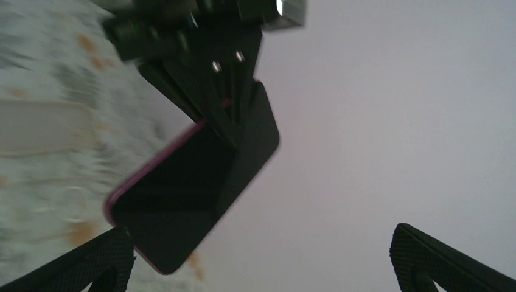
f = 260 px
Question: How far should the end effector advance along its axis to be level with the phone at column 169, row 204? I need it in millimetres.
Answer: Close to 63 mm.

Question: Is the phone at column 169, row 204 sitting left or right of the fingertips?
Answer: It's left for the phone at column 169, row 204.

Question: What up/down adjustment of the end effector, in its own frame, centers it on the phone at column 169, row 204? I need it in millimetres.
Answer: You'd move 33 mm down.

